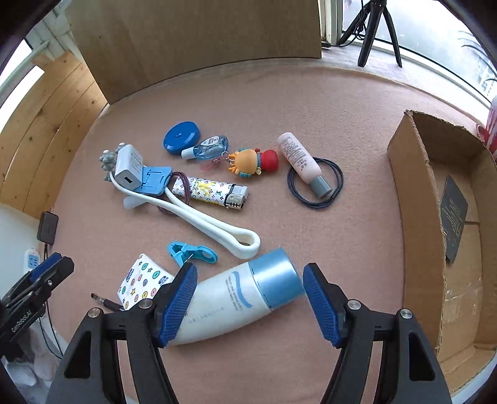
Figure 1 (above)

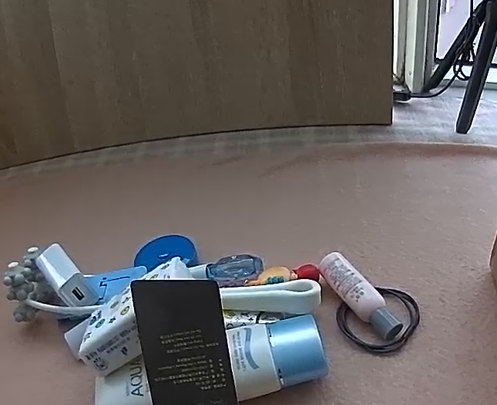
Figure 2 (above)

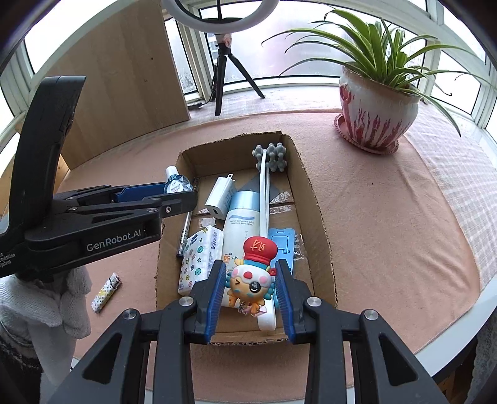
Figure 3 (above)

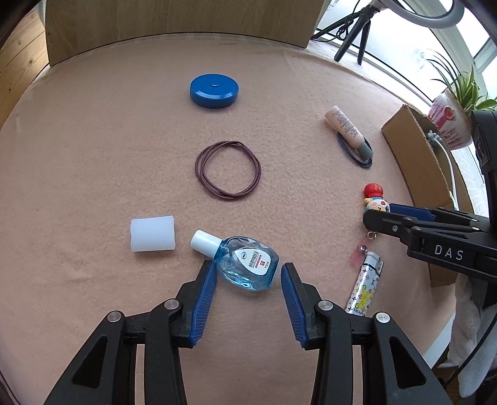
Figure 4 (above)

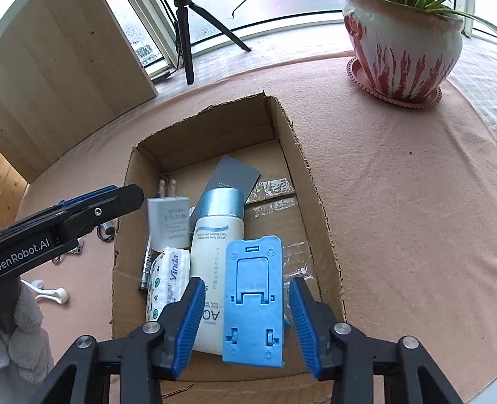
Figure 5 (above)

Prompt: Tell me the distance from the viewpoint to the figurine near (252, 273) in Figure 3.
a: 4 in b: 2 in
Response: a

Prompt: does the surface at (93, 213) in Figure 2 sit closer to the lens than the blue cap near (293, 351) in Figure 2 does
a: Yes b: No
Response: b

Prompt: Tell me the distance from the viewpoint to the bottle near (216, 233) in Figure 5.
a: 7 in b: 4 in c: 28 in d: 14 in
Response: a

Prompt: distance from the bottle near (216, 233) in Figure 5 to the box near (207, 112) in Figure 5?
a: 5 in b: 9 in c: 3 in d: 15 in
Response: a

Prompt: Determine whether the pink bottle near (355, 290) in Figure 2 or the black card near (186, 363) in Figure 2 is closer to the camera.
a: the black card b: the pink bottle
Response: a

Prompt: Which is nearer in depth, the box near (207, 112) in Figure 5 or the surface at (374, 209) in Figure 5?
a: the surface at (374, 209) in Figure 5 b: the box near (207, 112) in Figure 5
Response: a

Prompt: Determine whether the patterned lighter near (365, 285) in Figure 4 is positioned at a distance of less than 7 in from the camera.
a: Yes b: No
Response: a

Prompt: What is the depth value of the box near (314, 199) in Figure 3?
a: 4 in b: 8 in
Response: b

